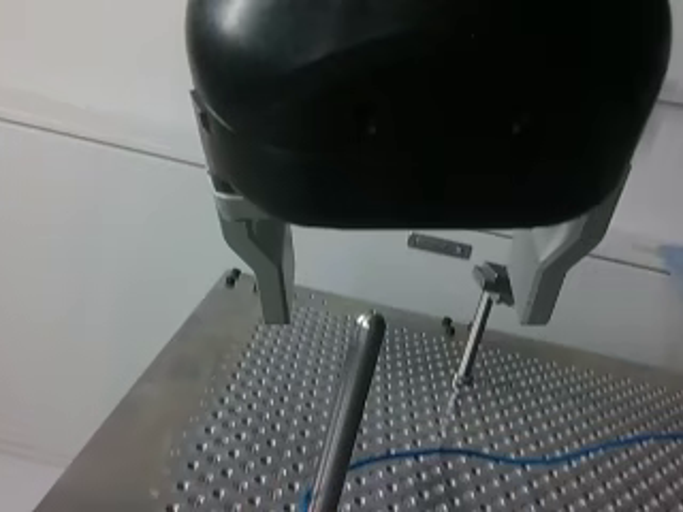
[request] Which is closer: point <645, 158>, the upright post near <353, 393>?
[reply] upright post near <353, 393>
